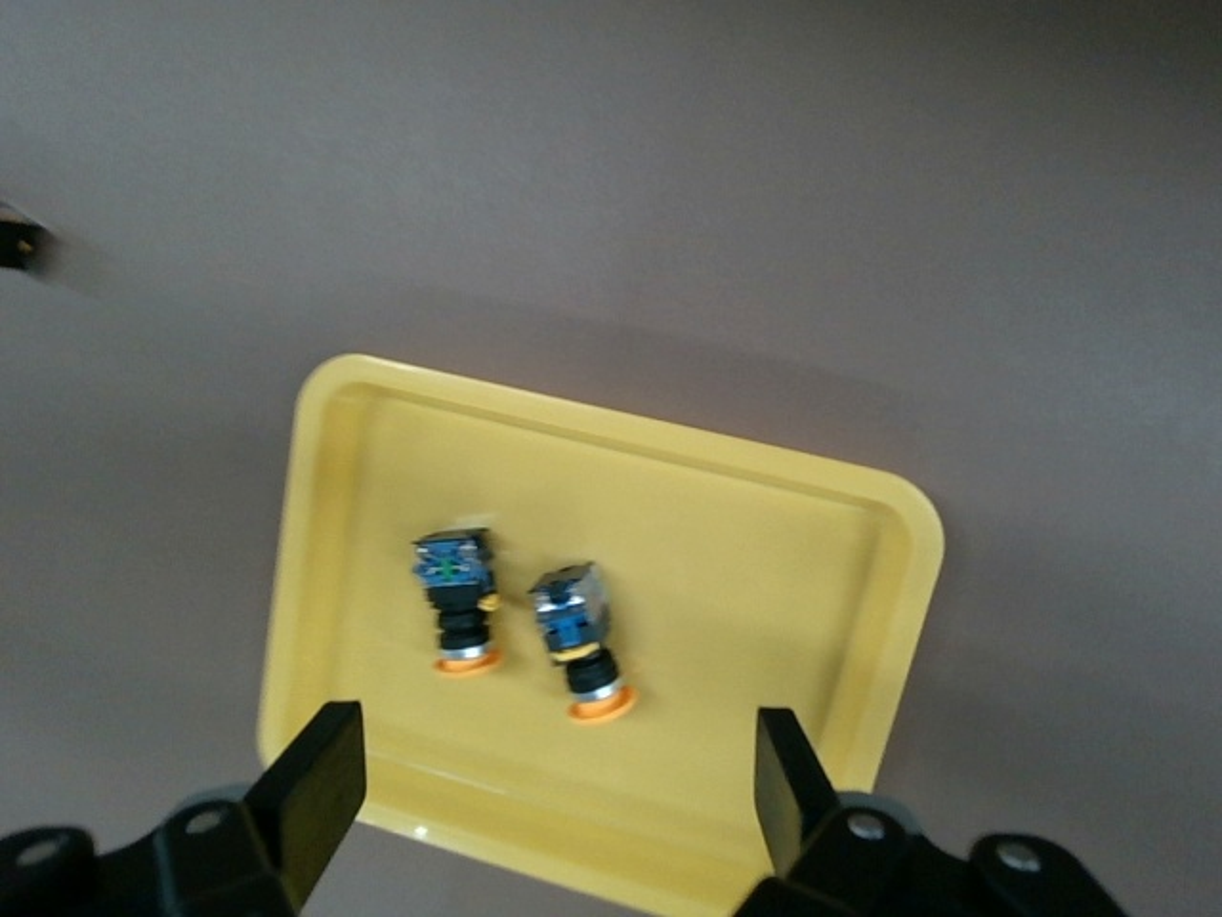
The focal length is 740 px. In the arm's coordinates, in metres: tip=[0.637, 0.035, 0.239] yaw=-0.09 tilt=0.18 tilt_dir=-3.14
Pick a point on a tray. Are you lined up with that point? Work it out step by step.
Tray: pixel (770, 572)
Where the gripper would land: (669, 516)
Gap right in the picture ≈ 0.054 m
Gap up in the picture ≈ -0.029 m
Picture right, in the arm's axes = (cos(yaw), sin(yaw)) = (cos(-0.09), sin(-0.09)) = (0.996, -0.090)
Picture up, in the arm's axes = (-sin(yaw), cos(yaw)) = (0.090, 0.996)
Move = gap right · picture right + gap up · picture up = 0.054 · (0.996, -0.090) + (-0.029) · (0.090, 0.996) = (0.051, -0.034) m
Goal = tip + move = (0.637, 0.035) + (0.051, -0.034) = (0.688, 0.001) m
Distance to move = √(0.051² + (-0.034)²) = 0.061 m
Lined up (within 0.02 m)? 0.061 ≥ 0.02, so no
